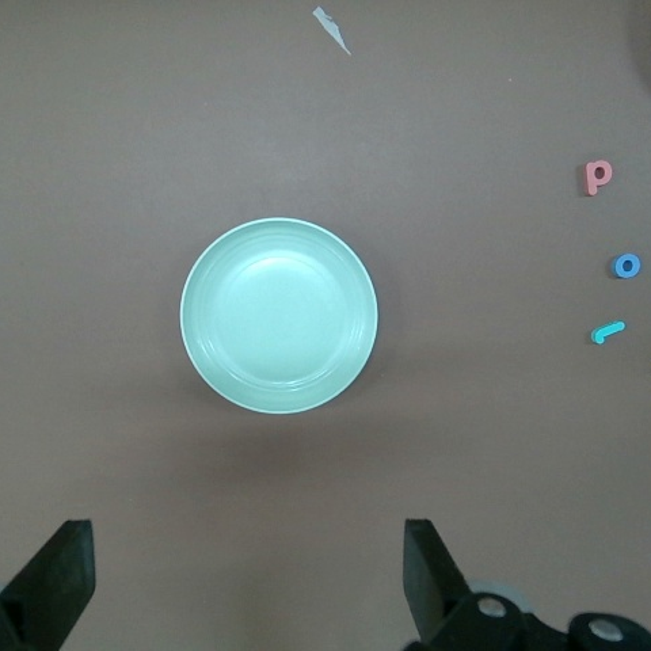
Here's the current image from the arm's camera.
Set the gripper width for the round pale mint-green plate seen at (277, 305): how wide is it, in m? Approx. 0.195 meters
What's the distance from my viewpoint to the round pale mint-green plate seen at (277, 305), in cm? Approx. 54.3 centimeters
